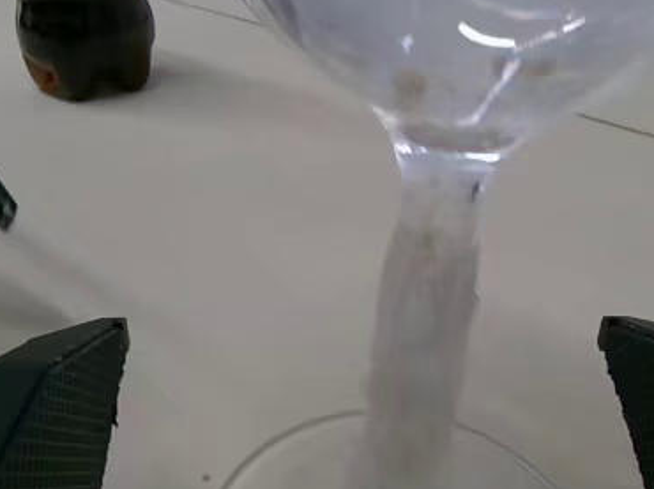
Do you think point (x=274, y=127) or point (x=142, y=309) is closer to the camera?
Should be point (x=142, y=309).
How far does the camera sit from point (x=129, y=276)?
The depth is 19.9 centimetres.
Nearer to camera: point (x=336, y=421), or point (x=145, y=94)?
I'd say point (x=336, y=421).
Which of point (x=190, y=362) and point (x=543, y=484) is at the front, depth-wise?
Should be point (x=543, y=484).
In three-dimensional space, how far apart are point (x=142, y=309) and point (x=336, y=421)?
~6.8 centimetres
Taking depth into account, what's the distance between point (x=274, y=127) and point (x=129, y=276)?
11.9 centimetres
